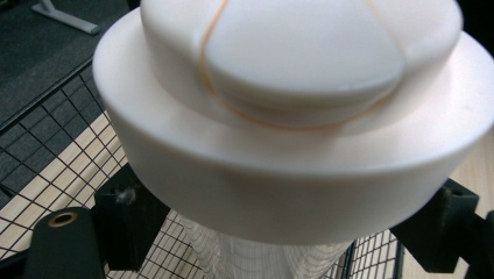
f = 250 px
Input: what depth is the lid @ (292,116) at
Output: Somewhere near 4.4 cm.
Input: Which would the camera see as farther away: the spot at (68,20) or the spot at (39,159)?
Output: Farther: the spot at (68,20)
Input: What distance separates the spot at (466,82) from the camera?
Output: The spot at (466,82) sits about 5.3 cm away.
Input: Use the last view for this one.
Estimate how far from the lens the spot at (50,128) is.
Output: Maybe 111.4 cm.
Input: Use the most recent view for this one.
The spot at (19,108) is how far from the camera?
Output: The spot at (19,108) sits about 116.5 cm away.
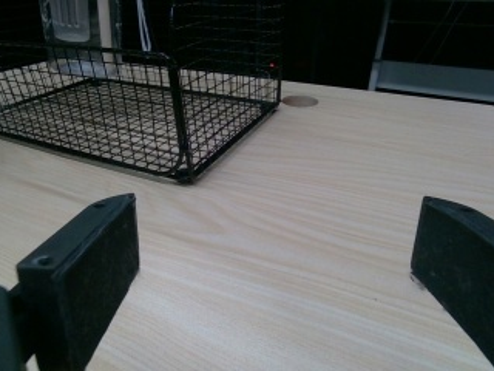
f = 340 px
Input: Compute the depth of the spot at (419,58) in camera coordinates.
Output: Close to 183.1 cm.
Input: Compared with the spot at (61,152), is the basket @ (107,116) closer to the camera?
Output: No.
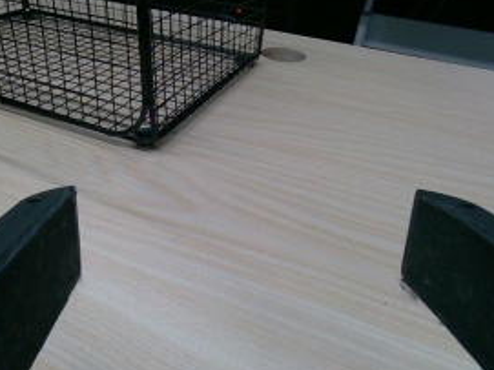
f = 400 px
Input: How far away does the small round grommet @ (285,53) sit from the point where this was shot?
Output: That's 44.1 cm.
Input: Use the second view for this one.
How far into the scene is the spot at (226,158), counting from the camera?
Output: About 32.2 cm from the camera.
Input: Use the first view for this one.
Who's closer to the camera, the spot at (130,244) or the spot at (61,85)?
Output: It looks like the spot at (130,244) is nearer.
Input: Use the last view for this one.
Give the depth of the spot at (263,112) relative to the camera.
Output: The spot at (263,112) sits about 32.6 cm away.
